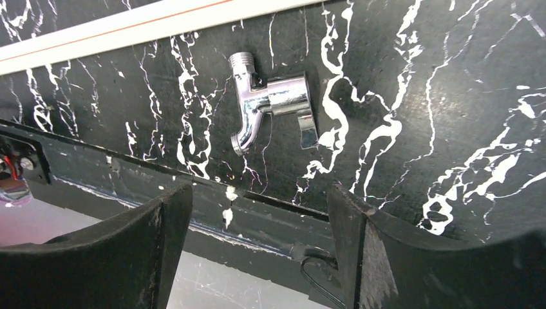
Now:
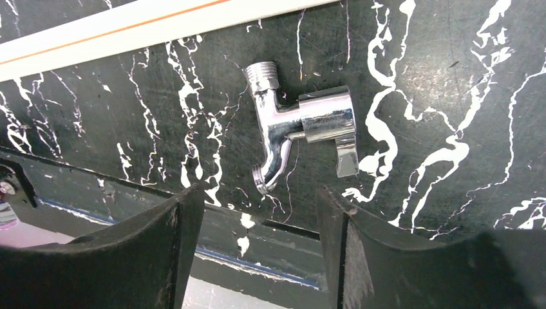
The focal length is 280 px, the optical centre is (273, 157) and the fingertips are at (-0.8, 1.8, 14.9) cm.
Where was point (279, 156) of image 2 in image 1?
[251, 124]
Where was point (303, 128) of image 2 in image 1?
[270, 102]
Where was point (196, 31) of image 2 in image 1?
[192, 27]
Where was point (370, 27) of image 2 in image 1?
[322, 28]
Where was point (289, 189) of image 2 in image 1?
[265, 162]
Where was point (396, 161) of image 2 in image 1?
[347, 136]
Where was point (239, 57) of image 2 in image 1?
[226, 50]
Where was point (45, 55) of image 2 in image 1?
[71, 45]
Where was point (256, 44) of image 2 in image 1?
[239, 40]
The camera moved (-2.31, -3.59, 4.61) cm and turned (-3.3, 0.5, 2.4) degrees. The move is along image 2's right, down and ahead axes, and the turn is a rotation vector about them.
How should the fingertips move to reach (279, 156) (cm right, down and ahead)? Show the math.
Same point in image 1: (251, 124)
Lens distortion: small
Without the rotation = (251, 124) rotated by (3.3, -0.5, -2.4) degrees = (247, 109)
Shift in y = 109 − 156 = -47 px
Pixels from centre = 109 − 157 = -48 px
Depth = (focal length × move down − pixels from centre × move ahead) / shift = (280 × (-3.59) − (-48) × 4.61) / (-47) = (-1005.2 − (-221.28)) / (-47) = -783.92 / (-47) = 16.7 cm
Right of the camera = (x − centre x) × depth / focal length = (279 − 273) × 16.7 / 280 = 0.4 cm
Down from the camera = (y − centre y) × depth / focal length = (156 − 157) × 16.7 / 280 = -0.1 cm
Offset = (right, down, depth) − fingertips = (0.4, -0.1, 16.7) − (-0.8, 1.8, 14.9) = (1.2, -1.9, 1.8) cm
Between the fingers? no
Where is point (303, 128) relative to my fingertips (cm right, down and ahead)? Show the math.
Same point in image 1: (270, 102)
Lens distortion: small
Without the rotation = (270, 102) rotated by (3.3, -0.5, -2.4) degrees = (265, 85)
Shift in y = 85 − 128 = -43 px
Pixels from centre = 85 − 157 = -72 px
Depth = (focal length × move down − pixels from centre × move ahead) / shift = (280 × (-3.59) − (-72) × 4.61) / (-43) = (-1005.2 − (-331.92)) / (-43) = -673.28 / (-43) = 15.7 cm
Right of the camera = (x − centre x) × depth / focal length = (303 − 273) × 15.7 / 280 = 1.7 cm
Down from the camera = (y − centre y) × depth / focal length = (128 − 157) × 15.7 / 280 = -1.6 cm
Offset = (right, down, depth) − fingertips = (1.7, -1.6, 15.7) − (-0.8, 1.8, 14.9) = (2.5, -3.4, 0.8) cm
Between the fingers? no
